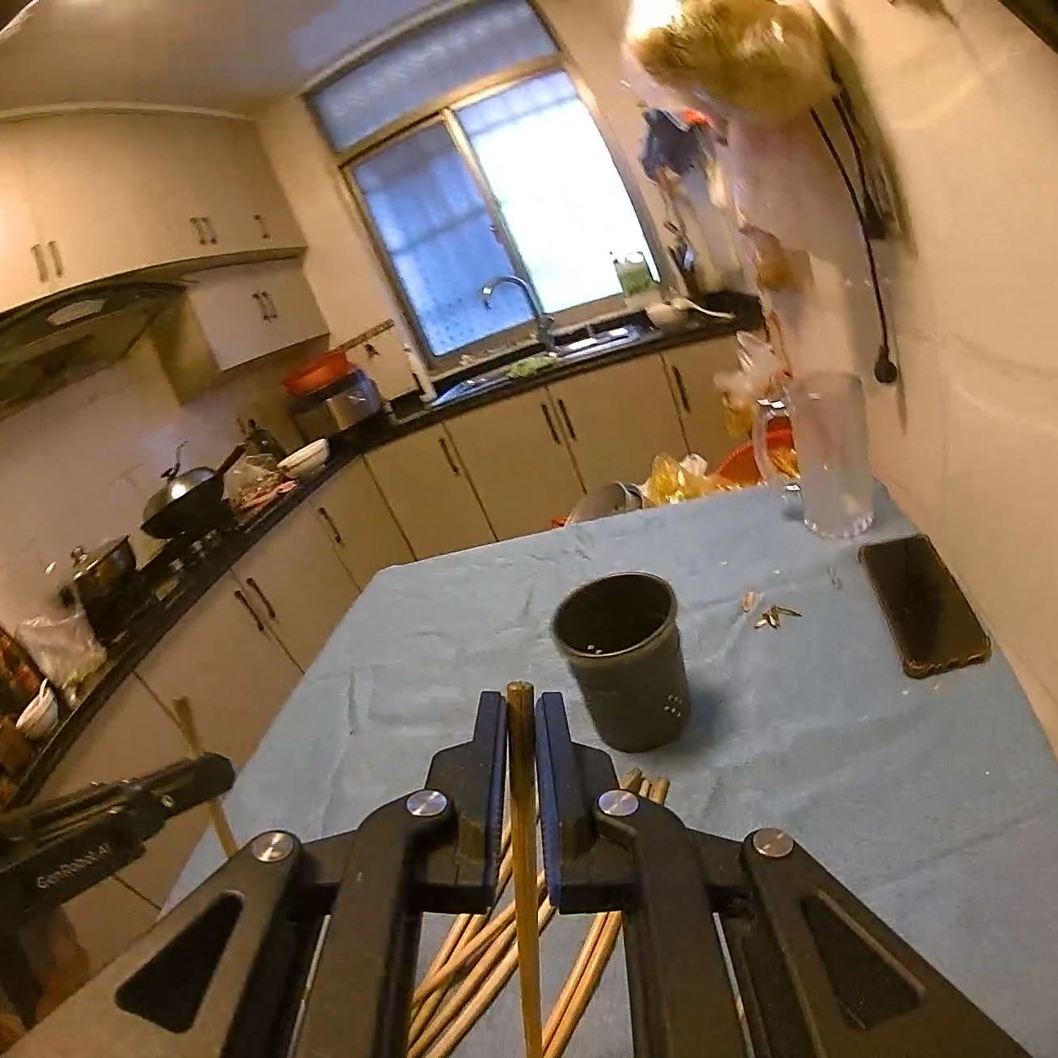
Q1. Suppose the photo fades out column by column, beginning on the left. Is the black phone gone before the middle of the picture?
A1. no

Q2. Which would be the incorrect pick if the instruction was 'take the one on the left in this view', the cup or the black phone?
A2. the black phone

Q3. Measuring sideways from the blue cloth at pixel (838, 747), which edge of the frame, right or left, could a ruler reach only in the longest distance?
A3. left

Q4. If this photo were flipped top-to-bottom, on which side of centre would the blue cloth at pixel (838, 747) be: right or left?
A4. right

